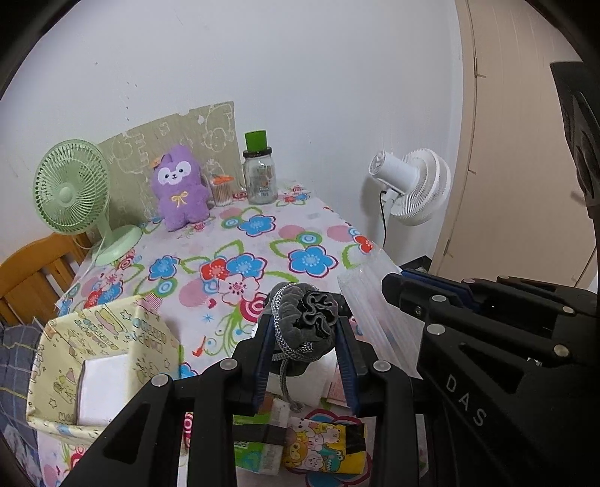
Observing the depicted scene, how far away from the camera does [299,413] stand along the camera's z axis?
19.8 cm

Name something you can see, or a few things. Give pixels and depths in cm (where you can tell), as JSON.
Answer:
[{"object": "yellow-green fabric box", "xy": [49, 375]}, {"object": "flowered tablecloth", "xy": [263, 240], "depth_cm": 44.6}, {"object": "purple plush", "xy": [182, 191], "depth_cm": 48.5}, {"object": "packet", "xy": [375, 311], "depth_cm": 14.4}, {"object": "cartoon tissue pack", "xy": [323, 450], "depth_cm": 14.7}, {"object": "grey drawstring pouch", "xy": [311, 315], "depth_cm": 11.3}]

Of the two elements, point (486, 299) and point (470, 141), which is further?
point (470, 141)

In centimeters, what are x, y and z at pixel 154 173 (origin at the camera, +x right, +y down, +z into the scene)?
(-38.4, -23.0, 47.9)

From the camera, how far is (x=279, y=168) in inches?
26.84

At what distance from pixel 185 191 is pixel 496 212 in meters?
1.24

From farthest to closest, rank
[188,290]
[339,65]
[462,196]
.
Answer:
1. [462,196]
2. [339,65]
3. [188,290]

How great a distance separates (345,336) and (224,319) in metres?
0.24

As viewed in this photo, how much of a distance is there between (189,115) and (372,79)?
24.19 inches

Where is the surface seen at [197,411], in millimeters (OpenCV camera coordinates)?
(-31, 44, 52)

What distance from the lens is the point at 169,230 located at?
506mm

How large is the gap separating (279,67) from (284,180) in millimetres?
371

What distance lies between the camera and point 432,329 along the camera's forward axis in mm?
68

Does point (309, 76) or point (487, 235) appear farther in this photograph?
point (487, 235)

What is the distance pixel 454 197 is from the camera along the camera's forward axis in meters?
1.02

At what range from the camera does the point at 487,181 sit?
782 millimetres

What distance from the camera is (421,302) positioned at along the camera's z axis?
0.10 meters

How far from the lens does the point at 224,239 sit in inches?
17.98
